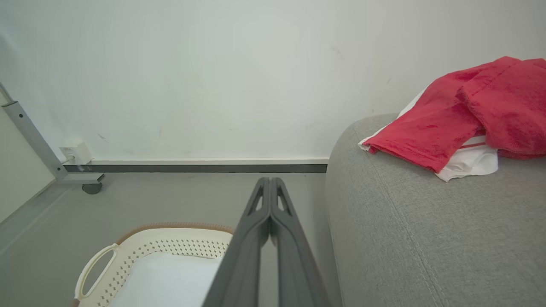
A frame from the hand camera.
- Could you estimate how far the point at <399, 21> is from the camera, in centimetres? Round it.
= 51
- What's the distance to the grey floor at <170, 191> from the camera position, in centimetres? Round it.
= 79
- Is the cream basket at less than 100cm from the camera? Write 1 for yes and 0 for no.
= 1
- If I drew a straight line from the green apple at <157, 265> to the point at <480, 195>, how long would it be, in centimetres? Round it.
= not found
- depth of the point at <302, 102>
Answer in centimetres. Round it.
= 66
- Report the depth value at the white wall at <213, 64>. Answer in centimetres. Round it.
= 62
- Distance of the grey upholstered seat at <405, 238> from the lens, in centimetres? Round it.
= 22
